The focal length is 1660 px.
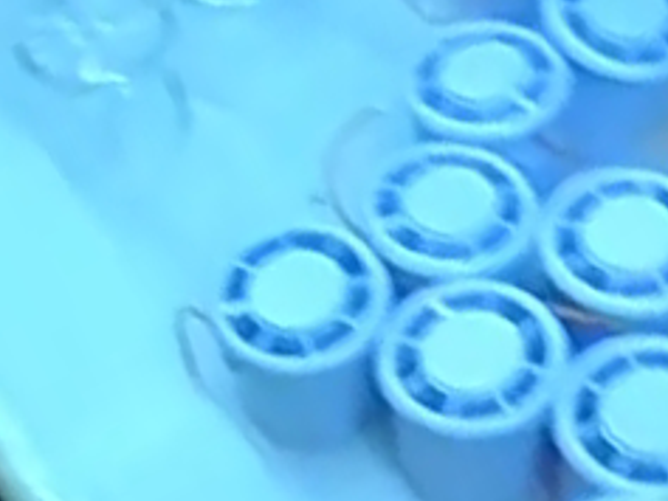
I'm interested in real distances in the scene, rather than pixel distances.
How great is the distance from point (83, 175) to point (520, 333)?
0.654 feet

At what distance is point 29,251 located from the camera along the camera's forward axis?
2.023ft

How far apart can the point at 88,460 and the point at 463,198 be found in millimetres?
155

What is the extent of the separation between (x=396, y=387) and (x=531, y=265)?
6.0 centimetres

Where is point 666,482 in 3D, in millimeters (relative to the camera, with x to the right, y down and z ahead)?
(96, 67, 476)

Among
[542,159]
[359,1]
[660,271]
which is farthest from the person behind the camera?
[359,1]

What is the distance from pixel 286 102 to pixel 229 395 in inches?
5.17

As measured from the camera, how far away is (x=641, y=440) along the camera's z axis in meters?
0.483

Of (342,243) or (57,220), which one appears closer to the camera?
(342,243)

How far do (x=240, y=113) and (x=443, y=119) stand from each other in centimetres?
10.5

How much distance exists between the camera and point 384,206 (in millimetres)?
538

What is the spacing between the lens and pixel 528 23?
0.582 m

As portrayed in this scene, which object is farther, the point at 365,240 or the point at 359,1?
the point at 359,1

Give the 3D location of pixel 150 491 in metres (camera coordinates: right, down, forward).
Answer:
(-0.061, 0.081, 0.555)

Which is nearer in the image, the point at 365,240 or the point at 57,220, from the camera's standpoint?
the point at 365,240

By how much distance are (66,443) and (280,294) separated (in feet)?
0.330

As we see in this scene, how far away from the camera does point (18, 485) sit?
0.559 metres

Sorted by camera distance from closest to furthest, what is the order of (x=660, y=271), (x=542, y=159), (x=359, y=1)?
(x=660, y=271) → (x=542, y=159) → (x=359, y=1)

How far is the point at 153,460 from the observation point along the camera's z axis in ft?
1.838

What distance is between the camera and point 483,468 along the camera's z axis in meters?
0.533

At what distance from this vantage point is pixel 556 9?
0.579 m

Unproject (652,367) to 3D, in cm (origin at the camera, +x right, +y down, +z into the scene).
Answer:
(9.6, 3.5, 49.8)

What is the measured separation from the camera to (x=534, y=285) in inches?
20.50
